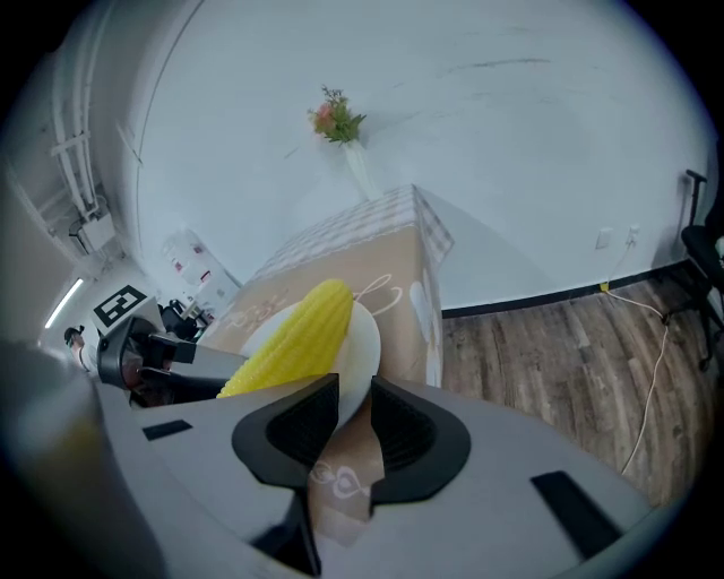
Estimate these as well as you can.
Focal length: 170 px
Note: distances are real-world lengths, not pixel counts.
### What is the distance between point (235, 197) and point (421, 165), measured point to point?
Around 36.1 inches

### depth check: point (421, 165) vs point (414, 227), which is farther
Point (421, 165)

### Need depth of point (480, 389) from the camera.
Around 23.0 inches

